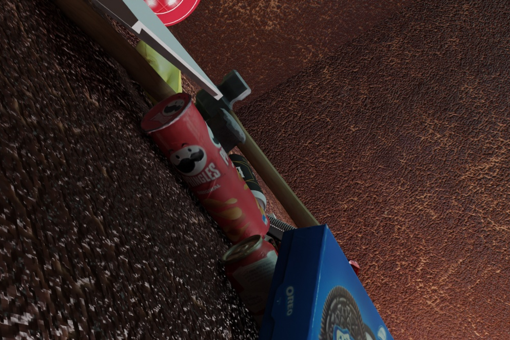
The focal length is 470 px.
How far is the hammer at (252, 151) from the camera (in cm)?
76.4
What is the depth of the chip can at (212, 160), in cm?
63.6
